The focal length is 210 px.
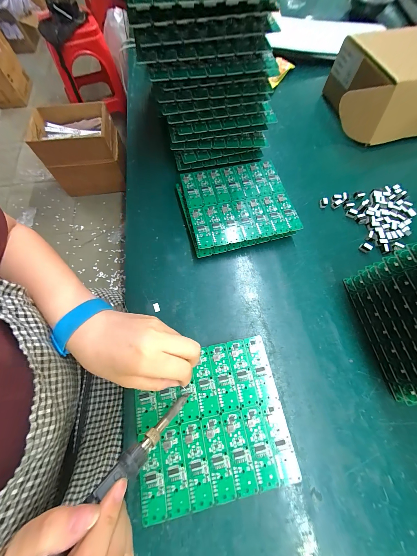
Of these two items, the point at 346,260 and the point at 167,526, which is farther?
the point at 346,260

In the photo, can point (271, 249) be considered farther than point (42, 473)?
Yes

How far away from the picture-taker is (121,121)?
128.6 cm

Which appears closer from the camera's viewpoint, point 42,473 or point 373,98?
point 42,473

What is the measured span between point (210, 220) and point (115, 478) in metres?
0.278

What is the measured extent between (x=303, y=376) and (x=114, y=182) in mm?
1309

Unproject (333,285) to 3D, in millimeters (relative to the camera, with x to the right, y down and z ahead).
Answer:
(172, 10, 285)

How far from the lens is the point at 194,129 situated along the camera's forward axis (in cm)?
30.3

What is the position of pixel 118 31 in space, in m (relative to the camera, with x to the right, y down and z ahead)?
(-0.427, -1.168, 0.978)

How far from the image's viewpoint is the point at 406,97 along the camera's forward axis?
328mm

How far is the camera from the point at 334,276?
0.289 metres

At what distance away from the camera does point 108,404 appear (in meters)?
0.255

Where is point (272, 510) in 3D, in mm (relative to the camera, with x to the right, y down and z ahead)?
(61, 223, 198)

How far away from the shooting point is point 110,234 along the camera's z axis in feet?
3.613

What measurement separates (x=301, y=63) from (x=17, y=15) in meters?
1.963

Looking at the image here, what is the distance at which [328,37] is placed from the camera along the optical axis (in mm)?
614

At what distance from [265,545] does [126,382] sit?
195mm

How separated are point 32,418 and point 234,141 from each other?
0.408m

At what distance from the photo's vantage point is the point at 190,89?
10.21 inches

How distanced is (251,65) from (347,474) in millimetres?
473

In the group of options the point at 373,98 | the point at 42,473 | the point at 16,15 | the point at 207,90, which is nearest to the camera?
the point at 42,473

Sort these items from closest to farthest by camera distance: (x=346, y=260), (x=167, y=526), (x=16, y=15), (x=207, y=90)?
(x=167, y=526) < (x=207, y=90) < (x=346, y=260) < (x=16, y=15)

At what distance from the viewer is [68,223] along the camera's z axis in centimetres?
112.2
